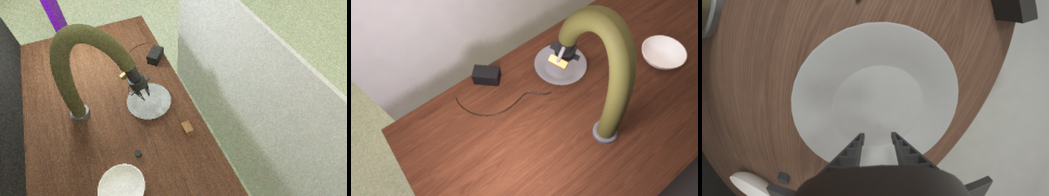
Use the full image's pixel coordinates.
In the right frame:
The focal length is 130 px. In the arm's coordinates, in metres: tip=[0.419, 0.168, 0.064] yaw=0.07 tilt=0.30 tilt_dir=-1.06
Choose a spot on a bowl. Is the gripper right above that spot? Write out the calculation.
Bowl: pixel (752, 181)
Going straight down, the gripper lands at: (872, 111)
Error right in the image ≈ -0.310 m
Error up in the image ≈ -0.162 m
Image right, in the arm's axes = (cos(yaw), sin(yaw)) = (cos(0.07), sin(0.07)) = (0.998, 0.070)
Image up, in the arm's axes = (-sin(yaw), cos(yaw)) = (-0.070, 0.998)
Move = error right × image right + error up × image up = -0.310 × (0.998, 0.070) + (-0.162) × (-0.070, 0.998) = (-0.298, -0.183) m
Target = tip + move = (0.419, 0.168) + (-0.298, -0.183) = (0.121, -0.015) m
Distance to move = √((-0.298)² + (-0.183)²) = 0.350 m
Lined up (within 0.02 m)? 0.350 ≥ 0.02, so no
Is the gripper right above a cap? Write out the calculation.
Cap: pixel (783, 178)
Going straight down, the gripper lands at: (872, 111)
Error right in the image ≈ -0.208 m
Error up in the image ≈ -0.154 m
Image right, in the arm's axes = (cos(yaw), sin(yaw)) = (cos(0.07), sin(0.07)) = (0.998, 0.070)
Image up, in the arm's axes = (-sin(yaw), cos(yaw)) = (-0.070, 0.998)
Move = error right × image right + error up × image up = -0.208 × (0.998, 0.070) + (-0.154) × (-0.070, 0.998) = (-0.197, -0.168) m
Target = tip + move = (0.419, 0.168) + (-0.197, -0.168) = (0.222, 0.000) m
Distance to move = √((-0.197)² + (-0.168)²) = 0.259 m
Lined up (within 0.02 m)? 0.259 ≥ 0.02, so no
